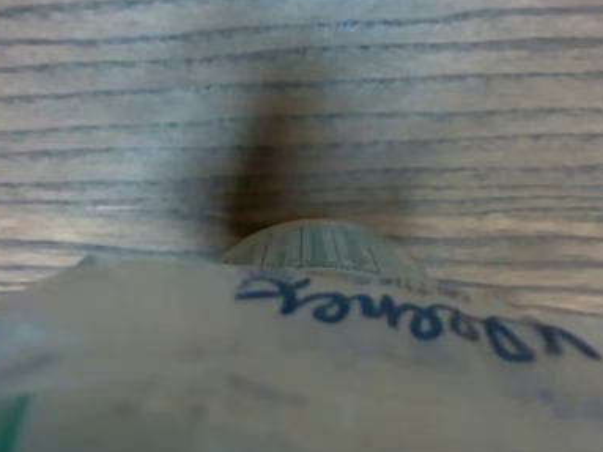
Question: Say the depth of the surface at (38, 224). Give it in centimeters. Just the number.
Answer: 15.1

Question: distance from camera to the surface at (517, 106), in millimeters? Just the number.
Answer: 149

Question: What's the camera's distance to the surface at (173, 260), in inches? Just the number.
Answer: 6.2

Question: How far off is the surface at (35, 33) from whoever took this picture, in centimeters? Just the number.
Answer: 13.7

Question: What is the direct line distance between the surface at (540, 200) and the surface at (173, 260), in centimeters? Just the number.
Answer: 11.5

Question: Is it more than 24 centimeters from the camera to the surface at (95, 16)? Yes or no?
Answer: No.

